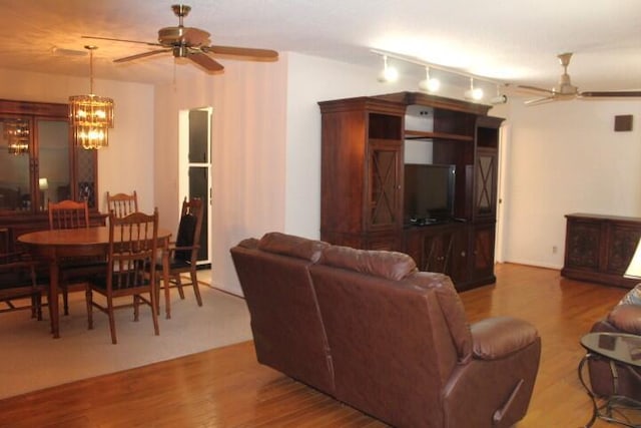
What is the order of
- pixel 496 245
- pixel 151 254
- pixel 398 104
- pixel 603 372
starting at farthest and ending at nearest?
1. pixel 496 245
2. pixel 398 104
3. pixel 151 254
4. pixel 603 372

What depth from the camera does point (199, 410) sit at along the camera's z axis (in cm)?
308

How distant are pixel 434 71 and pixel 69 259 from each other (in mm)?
4259

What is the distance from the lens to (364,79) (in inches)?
230

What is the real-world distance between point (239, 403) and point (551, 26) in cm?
352

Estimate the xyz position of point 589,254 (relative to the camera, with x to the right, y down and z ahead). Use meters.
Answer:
(3.46, 0.52, 6.82)

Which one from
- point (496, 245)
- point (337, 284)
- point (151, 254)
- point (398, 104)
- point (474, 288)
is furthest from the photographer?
point (496, 245)

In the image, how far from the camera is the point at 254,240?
337 centimetres

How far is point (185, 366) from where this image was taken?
3.75 m

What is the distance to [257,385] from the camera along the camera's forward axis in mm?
3422

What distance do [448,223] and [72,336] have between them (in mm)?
3980

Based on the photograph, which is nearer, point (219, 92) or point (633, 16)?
point (633, 16)

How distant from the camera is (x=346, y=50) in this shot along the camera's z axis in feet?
16.4

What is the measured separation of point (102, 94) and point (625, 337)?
20.4ft

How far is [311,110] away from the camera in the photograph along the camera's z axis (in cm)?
528

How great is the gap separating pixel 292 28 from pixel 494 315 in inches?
129

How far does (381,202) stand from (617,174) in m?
3.80

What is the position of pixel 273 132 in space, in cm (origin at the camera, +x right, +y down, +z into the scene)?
(-46, -80, 524)

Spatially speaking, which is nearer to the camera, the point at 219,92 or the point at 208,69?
the point at 208,69

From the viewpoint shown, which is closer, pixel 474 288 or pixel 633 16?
pixel 633 16

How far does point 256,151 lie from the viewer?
544 centimetres

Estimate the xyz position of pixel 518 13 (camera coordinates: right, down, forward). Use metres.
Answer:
(1.39, -1.41, 3.74)

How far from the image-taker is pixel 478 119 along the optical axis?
6094mm
